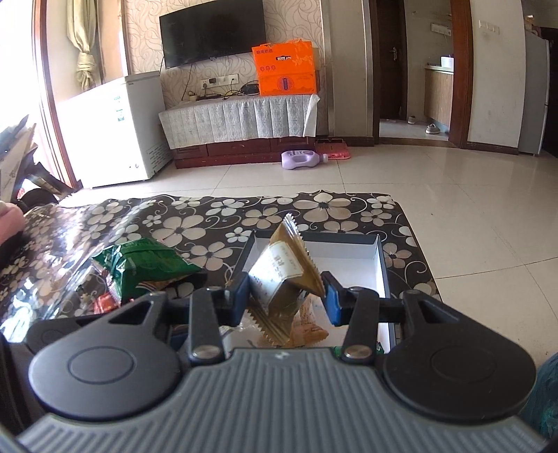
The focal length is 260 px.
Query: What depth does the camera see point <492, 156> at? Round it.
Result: 190 centimetres.
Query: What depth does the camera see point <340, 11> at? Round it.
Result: 154 centimetres.
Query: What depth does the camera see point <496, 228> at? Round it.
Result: 101 centimetres.
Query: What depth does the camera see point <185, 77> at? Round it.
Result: 193 centimetres.
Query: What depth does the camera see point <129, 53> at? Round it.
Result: 176 centimetres.
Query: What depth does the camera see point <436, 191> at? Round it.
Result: 138 centimetres.
